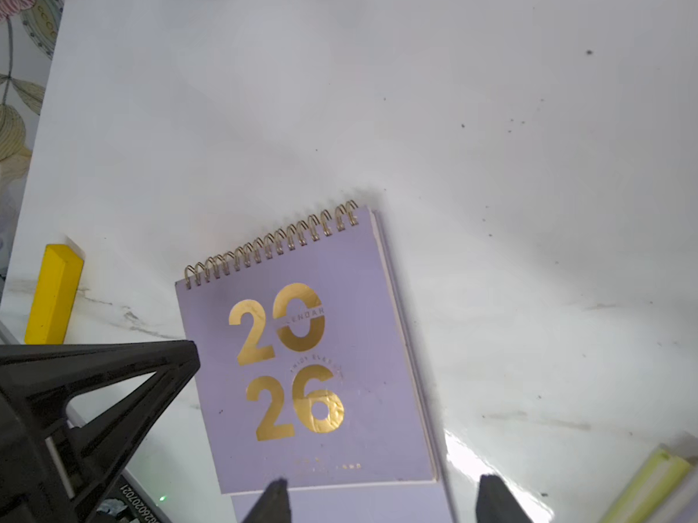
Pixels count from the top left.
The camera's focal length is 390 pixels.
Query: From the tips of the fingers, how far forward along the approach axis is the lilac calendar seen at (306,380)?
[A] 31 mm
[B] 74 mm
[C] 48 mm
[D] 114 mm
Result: [D]
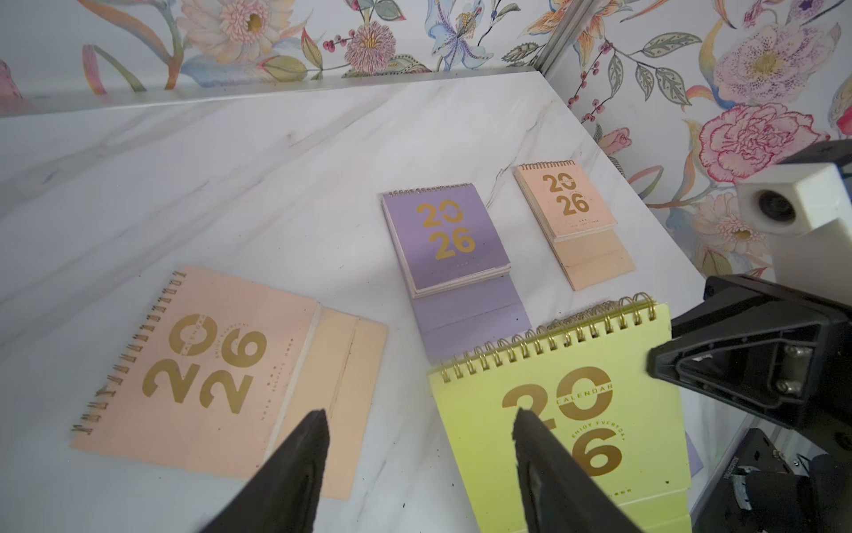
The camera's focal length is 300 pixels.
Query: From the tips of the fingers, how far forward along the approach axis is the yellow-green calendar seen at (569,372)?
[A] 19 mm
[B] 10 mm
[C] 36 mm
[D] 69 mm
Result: [D]
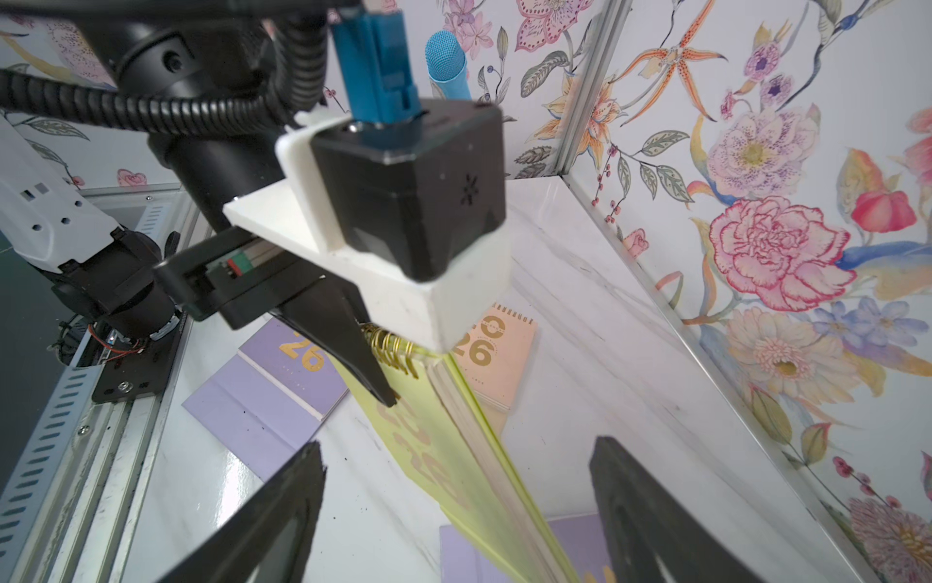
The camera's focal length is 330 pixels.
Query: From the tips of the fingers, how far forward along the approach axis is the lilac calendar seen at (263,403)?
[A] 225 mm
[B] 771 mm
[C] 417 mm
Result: [A]
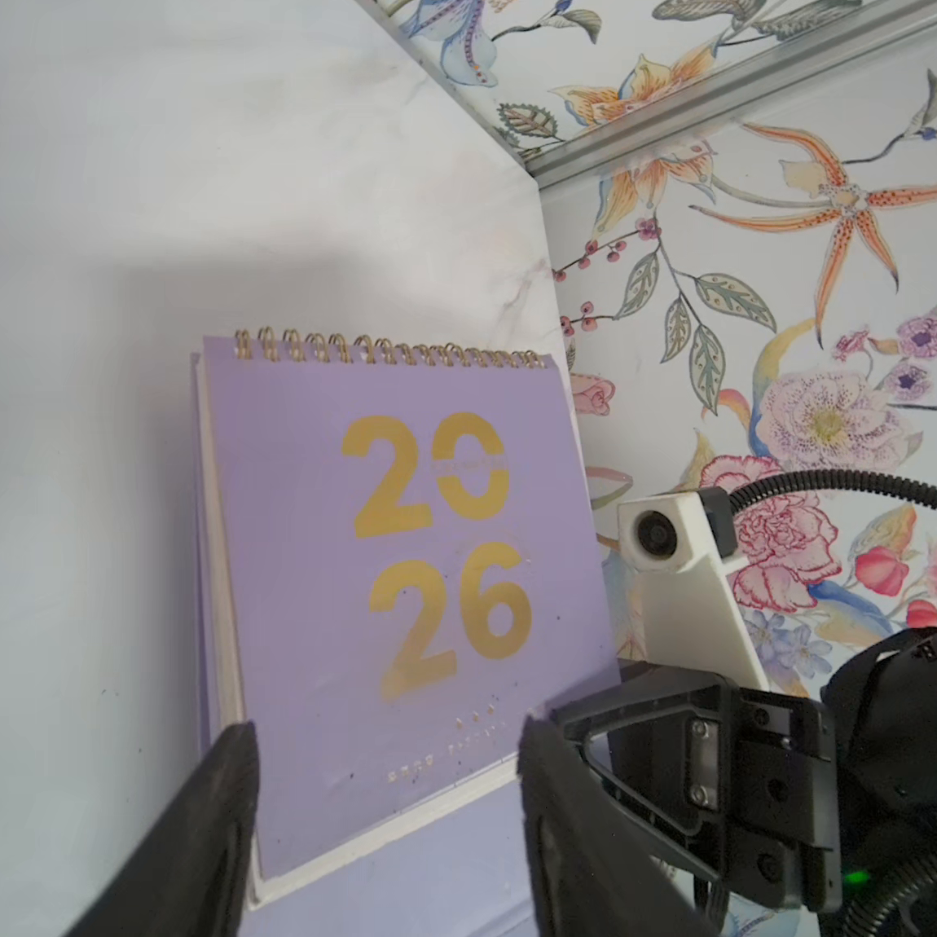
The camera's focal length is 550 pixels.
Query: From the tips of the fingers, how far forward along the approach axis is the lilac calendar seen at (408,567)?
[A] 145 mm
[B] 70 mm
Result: [B]
